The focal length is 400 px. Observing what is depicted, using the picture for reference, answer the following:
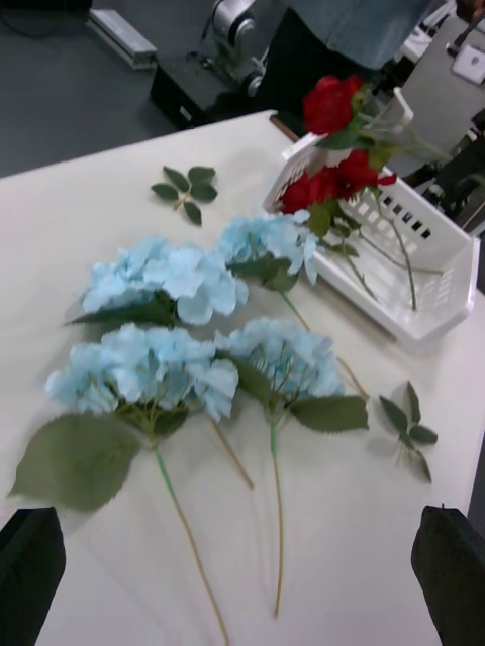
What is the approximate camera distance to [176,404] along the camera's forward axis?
15.43 inches

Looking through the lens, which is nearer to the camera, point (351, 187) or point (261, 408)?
point (261, 408)

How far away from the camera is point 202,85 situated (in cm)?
207.4

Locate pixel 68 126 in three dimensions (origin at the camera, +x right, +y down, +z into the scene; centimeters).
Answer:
(-75.4, -86.4, 172.0)

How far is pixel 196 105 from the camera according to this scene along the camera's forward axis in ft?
6.41

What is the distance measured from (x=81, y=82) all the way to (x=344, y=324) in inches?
79.14

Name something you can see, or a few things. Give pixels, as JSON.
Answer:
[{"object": "red flower", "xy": [327, 102]}]

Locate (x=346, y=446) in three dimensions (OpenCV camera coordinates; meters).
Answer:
(0.132, 0.155, 0.494)

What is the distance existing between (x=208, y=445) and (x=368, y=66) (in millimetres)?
1162

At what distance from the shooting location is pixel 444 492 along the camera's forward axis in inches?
20.66

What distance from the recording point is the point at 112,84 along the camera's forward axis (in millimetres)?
2041

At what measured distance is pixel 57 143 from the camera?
163.3 cm

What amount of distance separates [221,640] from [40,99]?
207.8cm

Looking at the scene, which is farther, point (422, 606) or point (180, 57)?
point (180, 57)

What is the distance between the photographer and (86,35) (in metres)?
2.17

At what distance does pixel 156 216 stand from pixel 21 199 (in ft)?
0.56

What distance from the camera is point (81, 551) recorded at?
1.051 ft

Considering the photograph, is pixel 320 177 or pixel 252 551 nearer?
pixel 252 551
